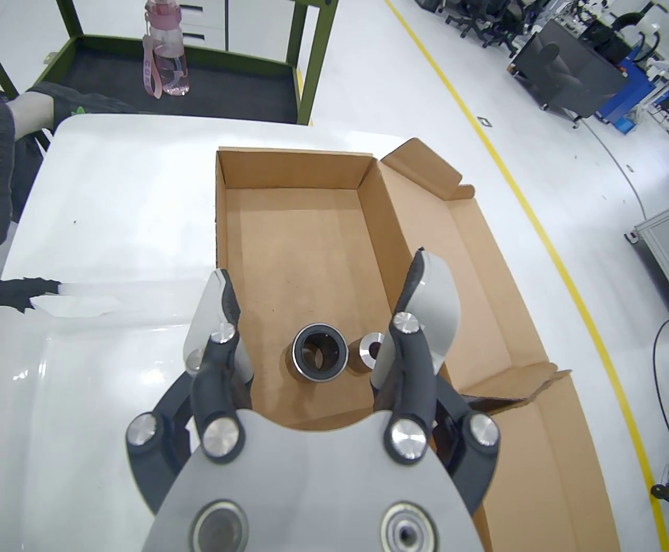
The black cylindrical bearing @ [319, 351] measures 0.05 metres across.
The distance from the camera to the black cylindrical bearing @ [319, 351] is 0.27 metres.
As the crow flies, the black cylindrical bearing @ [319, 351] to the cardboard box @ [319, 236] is 0.16 metres.
